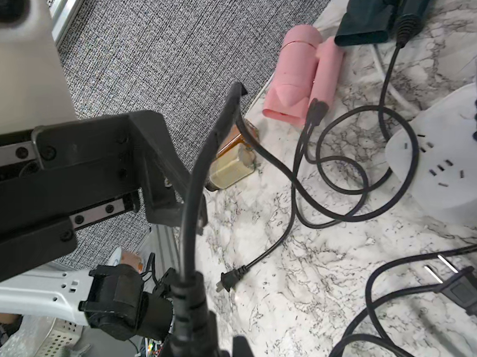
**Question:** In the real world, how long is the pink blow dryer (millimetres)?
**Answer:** I'd guess 153 mm.

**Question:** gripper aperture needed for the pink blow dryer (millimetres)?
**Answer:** 98 mm wide.

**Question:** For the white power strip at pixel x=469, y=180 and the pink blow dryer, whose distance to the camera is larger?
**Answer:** I'd go with the pink blow dryer.

